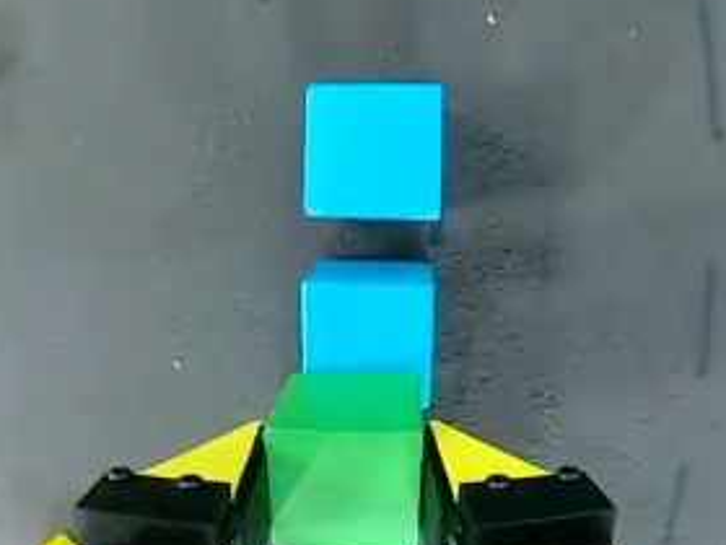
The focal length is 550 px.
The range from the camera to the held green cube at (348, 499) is 9.2 centimetres.
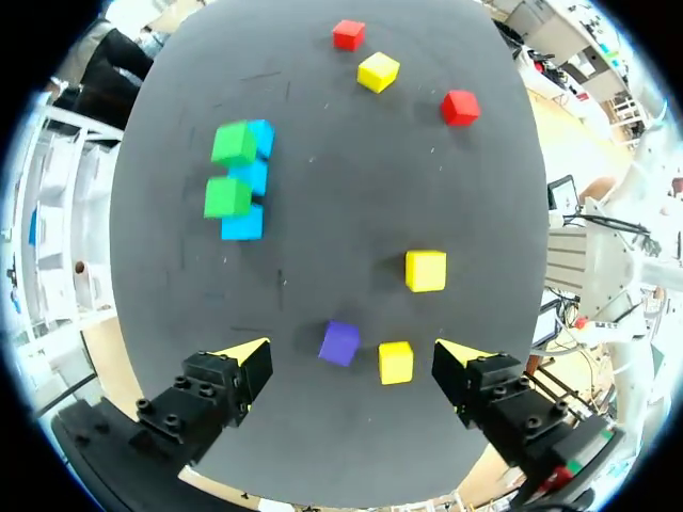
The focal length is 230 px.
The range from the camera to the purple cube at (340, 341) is 19.1 centimetres.
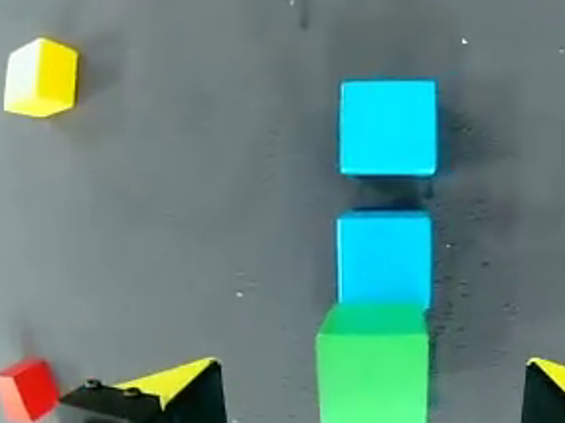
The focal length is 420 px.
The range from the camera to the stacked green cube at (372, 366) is 10.0 centimetres.
